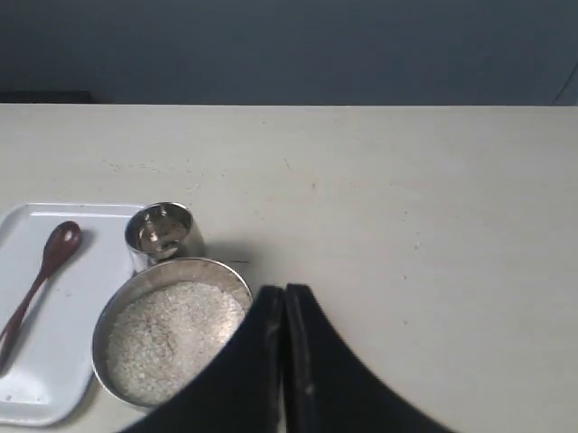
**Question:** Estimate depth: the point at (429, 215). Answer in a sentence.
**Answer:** The depth of the point at (429, 215) is 53.2 cm.

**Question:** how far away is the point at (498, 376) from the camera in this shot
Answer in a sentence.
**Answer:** From the lens, the point at (498, 376) is about 39.7 cm away.

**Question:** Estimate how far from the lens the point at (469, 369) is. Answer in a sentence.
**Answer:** The point at (469, 369) is at a depth of 40.3 cm.

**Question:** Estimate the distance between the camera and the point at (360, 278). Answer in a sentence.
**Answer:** Looking through the camera, the point at (360, 278) is about 47.7 cm away.

